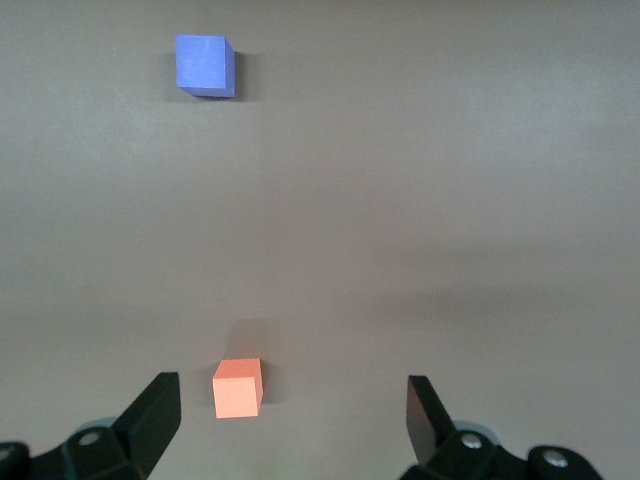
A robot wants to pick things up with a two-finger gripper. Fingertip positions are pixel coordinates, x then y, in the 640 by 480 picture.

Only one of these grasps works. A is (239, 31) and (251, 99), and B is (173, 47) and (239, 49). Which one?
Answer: B

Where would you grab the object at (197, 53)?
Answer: [[175, 67], [239, 69]]

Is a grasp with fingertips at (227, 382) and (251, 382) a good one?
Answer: No

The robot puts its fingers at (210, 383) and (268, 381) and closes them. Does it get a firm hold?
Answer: Yes

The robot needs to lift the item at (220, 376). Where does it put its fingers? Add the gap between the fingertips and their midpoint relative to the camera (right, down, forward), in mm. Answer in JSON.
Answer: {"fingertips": [[211, 383], [268, 393]], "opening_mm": 88, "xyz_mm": [-125, 223, 584]}

